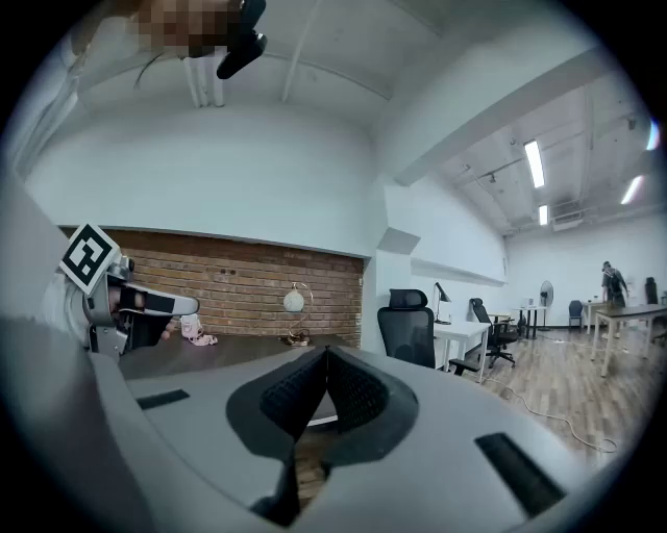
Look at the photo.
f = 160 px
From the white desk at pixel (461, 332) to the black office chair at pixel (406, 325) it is 0.660 metres.
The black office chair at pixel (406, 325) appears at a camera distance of 1.077 metres.
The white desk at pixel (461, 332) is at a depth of 1.144 metres.
